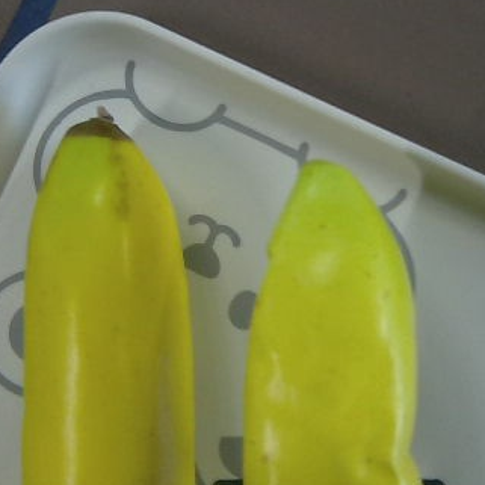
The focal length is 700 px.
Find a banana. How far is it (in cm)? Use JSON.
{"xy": [109, 405], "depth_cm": 15.4}
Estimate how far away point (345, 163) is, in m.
0.191
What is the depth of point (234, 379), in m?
0.190
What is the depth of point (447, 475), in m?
0.181
